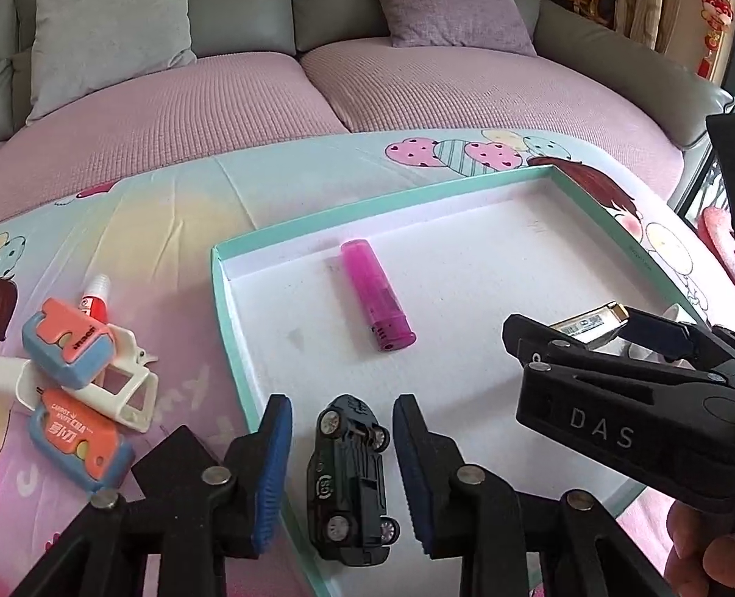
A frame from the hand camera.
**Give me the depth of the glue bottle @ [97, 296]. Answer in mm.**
roughly 203 millimetres

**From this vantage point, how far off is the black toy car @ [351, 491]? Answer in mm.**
roughly 122 millimetres

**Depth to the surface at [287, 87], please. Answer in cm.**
roughly 50.6 centimetres

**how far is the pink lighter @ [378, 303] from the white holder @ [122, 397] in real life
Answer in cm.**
roughly 14.7 centimetres

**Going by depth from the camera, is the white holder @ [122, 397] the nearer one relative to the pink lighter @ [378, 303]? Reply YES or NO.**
YES

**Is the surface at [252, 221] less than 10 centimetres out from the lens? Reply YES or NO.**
NO

